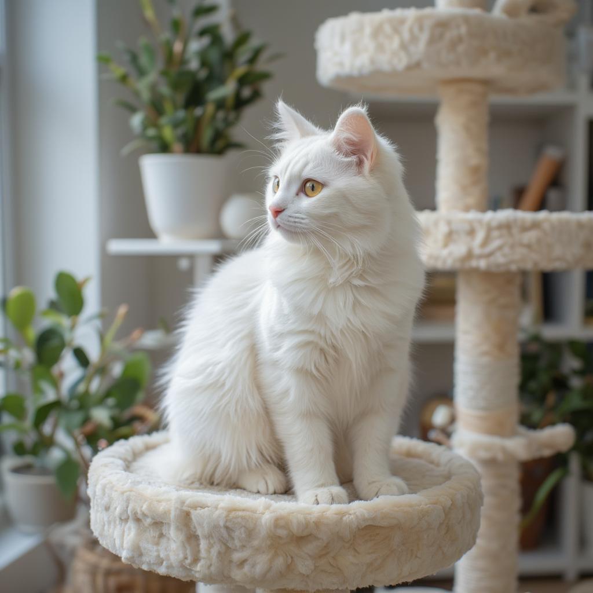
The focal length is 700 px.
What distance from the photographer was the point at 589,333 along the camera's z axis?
2.13m

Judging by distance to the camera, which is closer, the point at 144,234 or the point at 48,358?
the point at 48,358

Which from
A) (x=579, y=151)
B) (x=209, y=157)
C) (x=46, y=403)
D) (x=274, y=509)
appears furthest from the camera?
(x=579, y=151)

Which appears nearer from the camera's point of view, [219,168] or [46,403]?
[46,403]

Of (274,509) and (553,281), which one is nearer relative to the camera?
(274,509)

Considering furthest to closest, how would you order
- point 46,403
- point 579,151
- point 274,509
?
point 579,151 > point 46,403 > point 274,509

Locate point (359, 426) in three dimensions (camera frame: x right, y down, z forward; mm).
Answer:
(82, 168, 897)

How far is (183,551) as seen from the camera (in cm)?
78

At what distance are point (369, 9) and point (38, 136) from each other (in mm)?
1120

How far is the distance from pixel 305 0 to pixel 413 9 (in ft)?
3.23

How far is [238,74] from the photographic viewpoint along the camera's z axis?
1724 mm

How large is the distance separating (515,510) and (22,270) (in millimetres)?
1373

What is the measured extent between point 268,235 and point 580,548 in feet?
5.91

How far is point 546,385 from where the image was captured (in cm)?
198

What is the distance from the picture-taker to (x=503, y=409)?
4.72ft

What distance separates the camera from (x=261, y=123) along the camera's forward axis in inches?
83.9

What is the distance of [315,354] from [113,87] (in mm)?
1372

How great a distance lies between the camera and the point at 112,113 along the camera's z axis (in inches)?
76.2

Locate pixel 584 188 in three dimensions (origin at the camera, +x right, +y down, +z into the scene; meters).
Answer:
(0.86, -0.32, 2.08)

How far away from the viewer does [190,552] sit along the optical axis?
777mm

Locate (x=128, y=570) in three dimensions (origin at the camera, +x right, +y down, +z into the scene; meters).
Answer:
(-0.37, 0.61, 1.54)

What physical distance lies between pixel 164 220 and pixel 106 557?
809mm

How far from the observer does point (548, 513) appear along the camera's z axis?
227 cm
